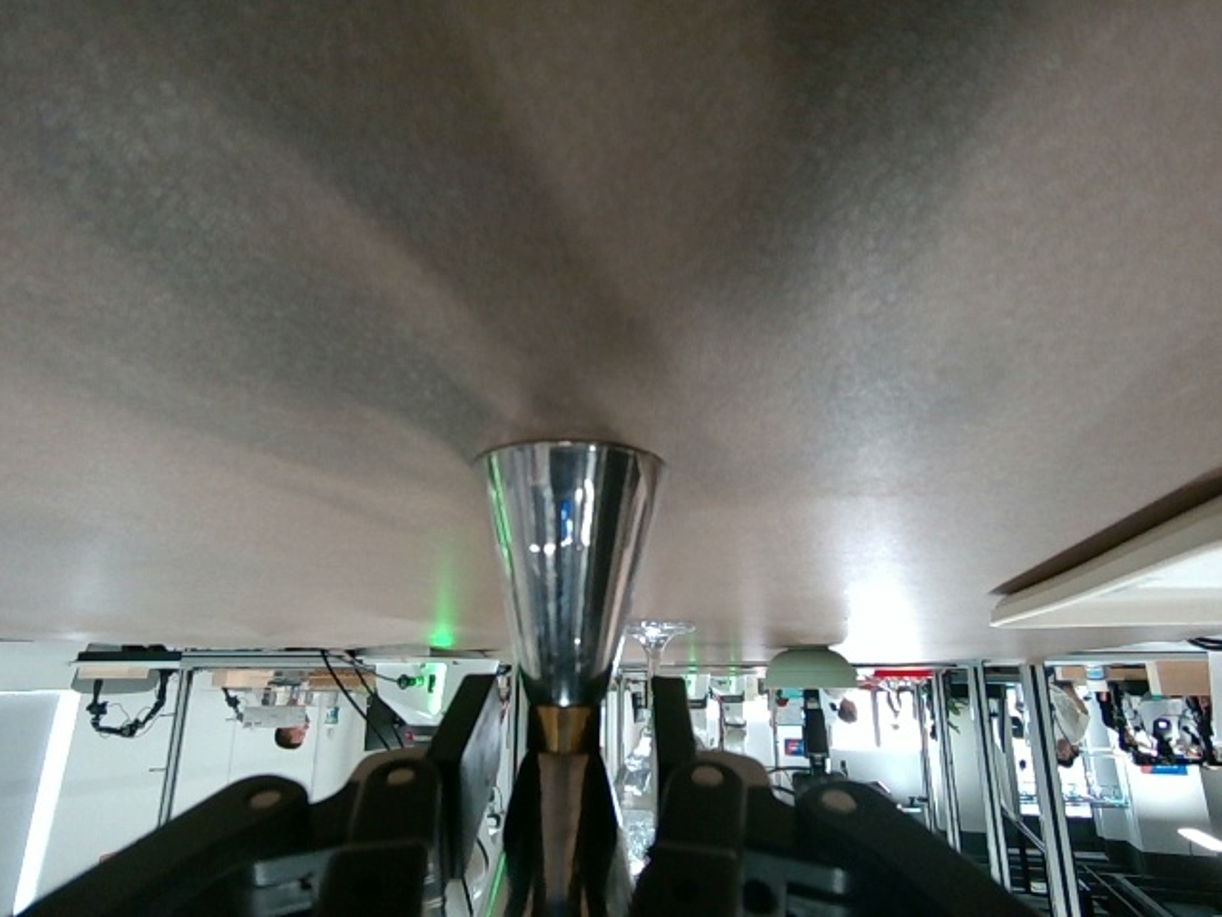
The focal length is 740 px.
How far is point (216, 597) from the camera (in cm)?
40.1
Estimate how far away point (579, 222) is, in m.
0.07
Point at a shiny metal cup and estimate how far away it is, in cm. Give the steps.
Position in the image: (569, 501)
Edges: (572, 442), (572, 705)
Span in the image = 705 - 442 = 263 px
Physical span: about 5.2 cm
Depth = focal length * physical span / span in the image = 740 * 5.2 / 263 = 14.6 cm
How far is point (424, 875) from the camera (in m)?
0.09
